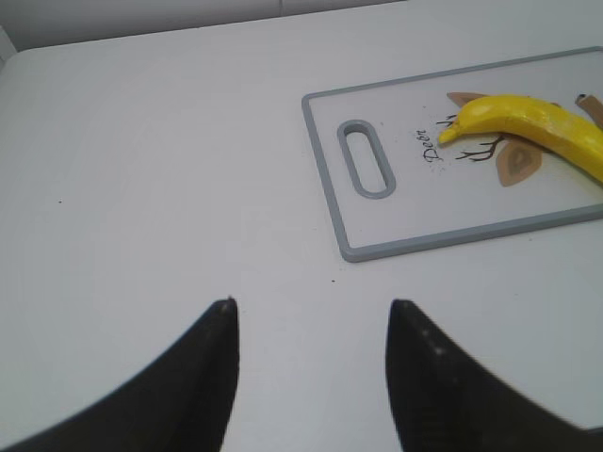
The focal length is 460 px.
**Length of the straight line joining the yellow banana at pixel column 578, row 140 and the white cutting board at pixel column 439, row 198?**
Approximately 5.2 inches

